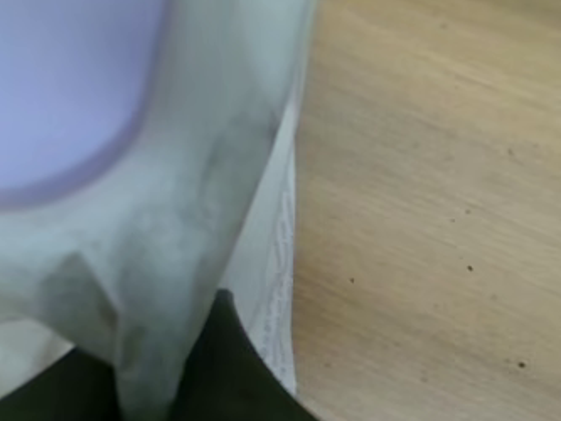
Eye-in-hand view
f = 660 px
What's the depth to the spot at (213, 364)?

9.1cm

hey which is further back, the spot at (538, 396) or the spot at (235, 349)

the spot at (538, 396)

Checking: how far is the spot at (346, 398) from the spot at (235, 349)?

6.3cm

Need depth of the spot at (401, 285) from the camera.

16.3cm

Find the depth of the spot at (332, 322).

15.8cm

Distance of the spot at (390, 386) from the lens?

15.4cm

